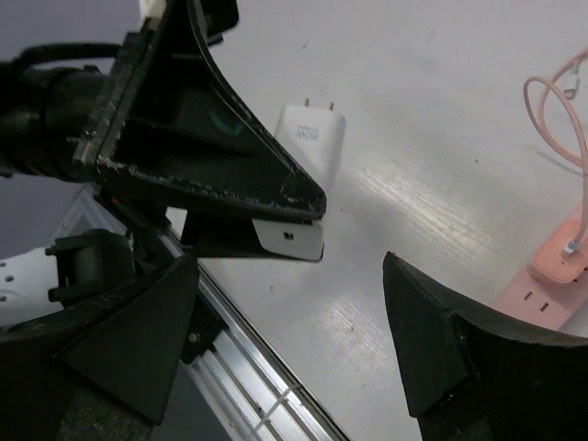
<question>How far from the camera would you say the spot at (x=169, y=16) is?</question>
<answer>The camera is 152 millimetres from the spot at (x=169, y=16).</answer>
<question>how far away is the spot at (x=344, y=411) from the spot at (x=348, y=101)</question>
<answer>About 335 millimetres apart.</answer>
<question>Estimate the distance from the camera to the spot at (x=446, y=184).</question>
<answer>Somewhere near 354 millimetres.</answer>
<question>farther from camera: the spot at (x=63, y=238) or the spot at (x=348, y=101)?</question>
<answer>The more distant is the spot at (x=348, y=101).</answer>
<question>please estimate depth for the spot at (x=233, y=374)</question>
<answer>I'd estimate 405 millimetres.</answer>
<question>What's the camera depth reading for the spot at (x=344, y=411)?</question>
<answer>Estimated at 343 millimetres.</answer>
<question>From this vantage point, how far off is the spot at (x=503, y=84)?</question>
<answer>About 354 millimetres.</answer>
